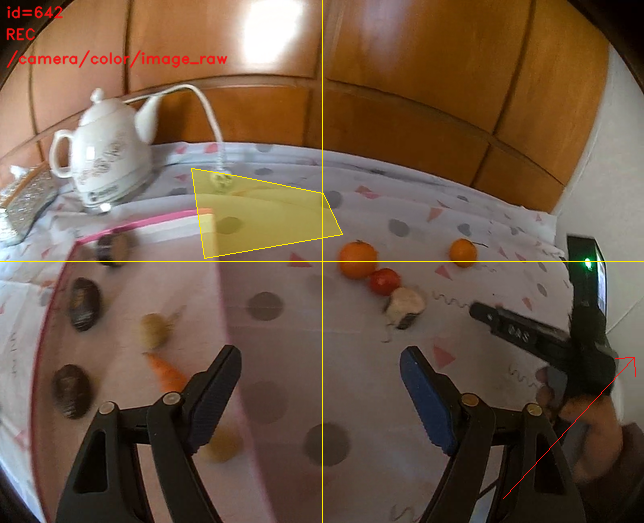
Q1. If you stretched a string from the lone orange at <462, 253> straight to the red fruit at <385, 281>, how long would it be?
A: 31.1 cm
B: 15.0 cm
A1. B

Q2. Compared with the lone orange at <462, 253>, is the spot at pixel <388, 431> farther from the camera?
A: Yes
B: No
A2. B

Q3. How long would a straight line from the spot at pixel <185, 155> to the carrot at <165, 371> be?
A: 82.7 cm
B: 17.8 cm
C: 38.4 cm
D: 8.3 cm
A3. C

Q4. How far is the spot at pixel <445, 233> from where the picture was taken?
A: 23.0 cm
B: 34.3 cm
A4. B

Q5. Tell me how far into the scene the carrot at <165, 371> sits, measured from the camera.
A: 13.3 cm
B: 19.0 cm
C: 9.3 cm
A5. A

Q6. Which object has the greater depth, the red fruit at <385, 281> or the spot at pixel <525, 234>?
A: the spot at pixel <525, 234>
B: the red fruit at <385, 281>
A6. A

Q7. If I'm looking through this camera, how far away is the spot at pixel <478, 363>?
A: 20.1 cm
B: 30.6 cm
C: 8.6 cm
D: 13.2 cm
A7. A

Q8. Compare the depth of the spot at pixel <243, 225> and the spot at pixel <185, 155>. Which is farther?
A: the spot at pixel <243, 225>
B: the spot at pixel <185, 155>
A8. B

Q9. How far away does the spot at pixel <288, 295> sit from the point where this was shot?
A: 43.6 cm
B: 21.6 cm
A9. B

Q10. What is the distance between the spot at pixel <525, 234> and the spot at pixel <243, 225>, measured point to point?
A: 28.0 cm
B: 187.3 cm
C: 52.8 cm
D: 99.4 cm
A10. C

